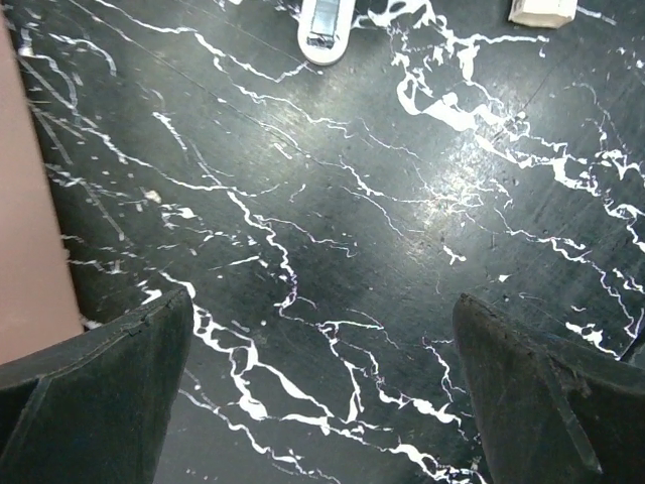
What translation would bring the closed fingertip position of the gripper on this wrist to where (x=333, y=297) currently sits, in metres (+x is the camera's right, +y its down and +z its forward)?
(0.007, 0.016, 0.121)

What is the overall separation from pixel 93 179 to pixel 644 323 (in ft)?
1.162

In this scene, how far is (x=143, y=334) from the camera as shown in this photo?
4.30 inches

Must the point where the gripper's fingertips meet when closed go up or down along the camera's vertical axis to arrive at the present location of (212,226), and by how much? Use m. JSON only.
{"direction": "up", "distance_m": 0.029}

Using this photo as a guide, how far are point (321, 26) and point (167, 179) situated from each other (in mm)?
125

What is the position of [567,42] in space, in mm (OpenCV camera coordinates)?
(141, -115, 247)

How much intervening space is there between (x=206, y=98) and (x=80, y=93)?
73 mm

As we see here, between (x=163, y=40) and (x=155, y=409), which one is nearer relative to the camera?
(x=155, y=409)

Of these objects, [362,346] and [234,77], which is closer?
[234,77]

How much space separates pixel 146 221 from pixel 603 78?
0.283 m

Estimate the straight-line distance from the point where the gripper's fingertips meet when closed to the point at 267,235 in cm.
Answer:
12.2

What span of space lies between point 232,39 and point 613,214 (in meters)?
0.250

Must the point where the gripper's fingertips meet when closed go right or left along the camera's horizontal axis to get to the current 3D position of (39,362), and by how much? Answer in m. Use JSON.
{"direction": "left", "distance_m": 0.055}

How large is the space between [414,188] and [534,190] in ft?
0.239

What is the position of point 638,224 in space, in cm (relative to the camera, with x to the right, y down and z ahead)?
(19.5, -1.1, 26.3)

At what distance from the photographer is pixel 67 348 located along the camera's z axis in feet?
0.305

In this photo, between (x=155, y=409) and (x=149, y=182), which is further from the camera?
(x=149, y=182)

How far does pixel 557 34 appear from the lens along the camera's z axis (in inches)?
9.71

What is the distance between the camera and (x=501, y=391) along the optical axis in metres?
0.107

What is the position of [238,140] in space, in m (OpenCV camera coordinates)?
(-0.049, -0.059, 0.256)

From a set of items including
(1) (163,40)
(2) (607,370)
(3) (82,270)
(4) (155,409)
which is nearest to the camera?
(2) (607,370)

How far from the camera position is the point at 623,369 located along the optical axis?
0.269 ft

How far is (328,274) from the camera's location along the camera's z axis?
0.881ft

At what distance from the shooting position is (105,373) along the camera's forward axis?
0.298 feet

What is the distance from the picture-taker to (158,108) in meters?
0.253

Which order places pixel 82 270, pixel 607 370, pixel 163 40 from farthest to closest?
pixel 82 270
pixel 163 40
pixel 607 370

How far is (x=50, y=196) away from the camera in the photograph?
25.6cm
